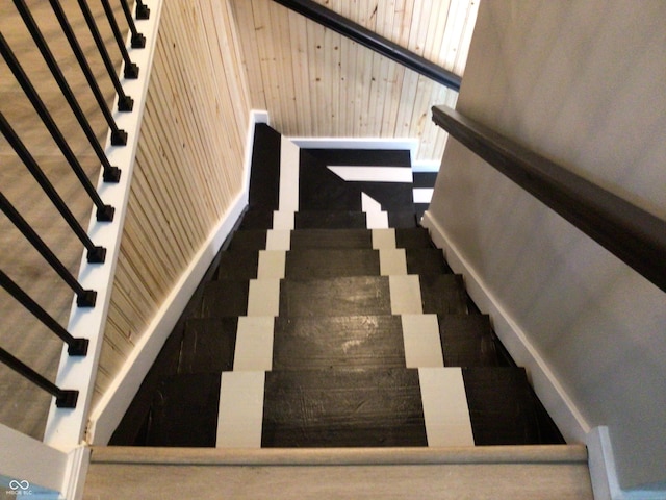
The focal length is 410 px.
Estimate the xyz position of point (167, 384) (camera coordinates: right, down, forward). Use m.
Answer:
(-0.49, 0.40, 1.22)

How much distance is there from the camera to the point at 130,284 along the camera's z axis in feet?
4.07

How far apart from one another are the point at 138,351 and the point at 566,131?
136 centimetres

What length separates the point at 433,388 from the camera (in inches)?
47.5

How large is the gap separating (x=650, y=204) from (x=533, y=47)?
0.65m

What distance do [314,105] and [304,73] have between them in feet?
0.94

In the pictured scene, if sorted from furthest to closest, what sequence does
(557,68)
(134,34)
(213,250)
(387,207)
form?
1. (387,207)
2. (213,250)
3. (134,34)
4. (557,68)

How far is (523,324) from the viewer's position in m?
1.30

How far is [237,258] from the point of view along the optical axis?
204 cm

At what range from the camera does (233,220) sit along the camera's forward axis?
269 centimetres

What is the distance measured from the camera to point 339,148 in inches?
143

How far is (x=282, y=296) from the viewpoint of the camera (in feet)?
5.49

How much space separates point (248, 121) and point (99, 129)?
214 cm

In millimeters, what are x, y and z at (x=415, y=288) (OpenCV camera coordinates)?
(350, 161, 1734)

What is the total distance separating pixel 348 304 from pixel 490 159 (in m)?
0.78

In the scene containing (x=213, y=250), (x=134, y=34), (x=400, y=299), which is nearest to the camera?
(x=134, y=34)

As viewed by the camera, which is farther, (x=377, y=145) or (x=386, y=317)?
(x=377, y=145)

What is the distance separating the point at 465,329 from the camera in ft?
4.81

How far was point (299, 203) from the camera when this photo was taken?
323 cm

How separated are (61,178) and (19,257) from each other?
261 millimetres

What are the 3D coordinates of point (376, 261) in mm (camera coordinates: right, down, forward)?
(210, 58, 1999)

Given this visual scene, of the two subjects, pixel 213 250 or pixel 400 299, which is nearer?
pixel 400 299

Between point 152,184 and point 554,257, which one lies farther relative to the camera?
point 152,184
